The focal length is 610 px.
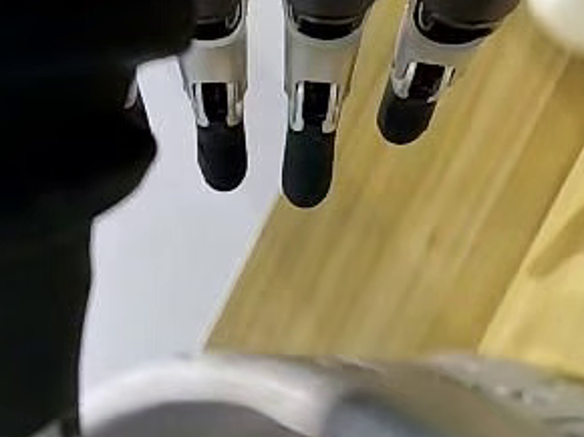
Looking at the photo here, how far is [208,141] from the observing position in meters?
0.154

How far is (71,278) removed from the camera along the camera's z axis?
0.060m

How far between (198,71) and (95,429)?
75 mm

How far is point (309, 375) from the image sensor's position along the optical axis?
102mm

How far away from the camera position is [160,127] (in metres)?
0.282

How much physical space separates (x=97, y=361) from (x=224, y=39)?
20.7cm

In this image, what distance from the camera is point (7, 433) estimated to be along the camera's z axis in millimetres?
60

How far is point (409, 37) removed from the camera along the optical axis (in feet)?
0.433

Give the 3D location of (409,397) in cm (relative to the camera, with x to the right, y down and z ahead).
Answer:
(1.4, 2.1, 7.3)

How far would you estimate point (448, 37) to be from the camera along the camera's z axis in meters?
0.125

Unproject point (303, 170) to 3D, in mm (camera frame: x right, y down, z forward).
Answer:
(3, -13, 170)

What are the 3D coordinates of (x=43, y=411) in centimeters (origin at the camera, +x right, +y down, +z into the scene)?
(-2.6, 2.0, 6.3)

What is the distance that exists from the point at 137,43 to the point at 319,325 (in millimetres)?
182

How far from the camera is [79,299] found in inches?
2.48

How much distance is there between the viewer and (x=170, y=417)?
0.117m
